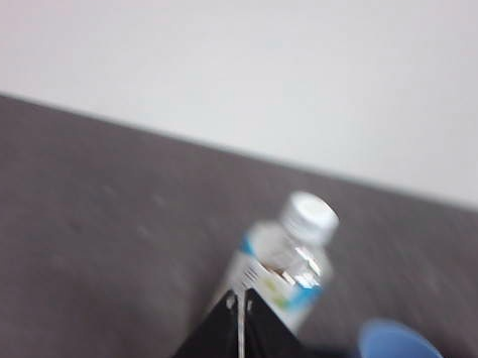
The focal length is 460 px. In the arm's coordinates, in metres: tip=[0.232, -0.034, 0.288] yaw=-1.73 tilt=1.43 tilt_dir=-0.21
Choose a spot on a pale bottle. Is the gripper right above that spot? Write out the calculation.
Pale bottle: pixel (286, 259)
Spot straight below the gripper: below the image
Gap right in the image ≈ 0.059 m
Gap up in the image ≈ 0.154 m
Image right, in the arm's axes = (cos(yaw), sin(yaw)) = (cos(-1.73), sin(-1.73)) = (-0.159, -0.987)
Image up, in the arm's axes = (-sin(yaw), cos(yaw)) = (0.987, -0.159)
Move = gap right × image right + gap up × image up = 0.059 × (-0.159, -0.987) + 0.154 × (0.987, -0.159) = (0.143, -0.083) m
New position = tip + move = (0.232, -0.034) + (0.143, -0.083) = (0.375, -0.117) m
Length of the move = √(0.143² + (-0.083)²) = 0.165 m
Lined up (within 0.02 m)? 0.165 ≥ 0.02, so no
